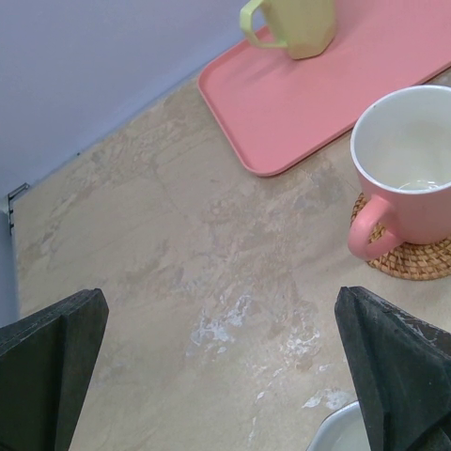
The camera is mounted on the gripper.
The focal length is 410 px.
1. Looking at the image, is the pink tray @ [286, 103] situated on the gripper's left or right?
Right, that's it.
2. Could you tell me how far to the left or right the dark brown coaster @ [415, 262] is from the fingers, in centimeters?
Roughly 14.4 cm right.
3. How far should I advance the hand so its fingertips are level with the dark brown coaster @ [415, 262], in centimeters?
I'd say 11.3 cm.
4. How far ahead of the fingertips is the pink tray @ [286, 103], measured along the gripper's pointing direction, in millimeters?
Something like 331 mm.
